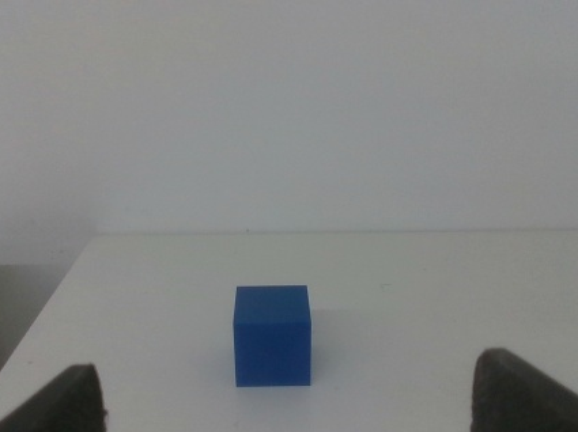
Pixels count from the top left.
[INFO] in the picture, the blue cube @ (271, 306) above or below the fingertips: above
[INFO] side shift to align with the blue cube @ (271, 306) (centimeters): 0.5 to the left
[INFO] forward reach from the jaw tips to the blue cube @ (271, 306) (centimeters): 27.4
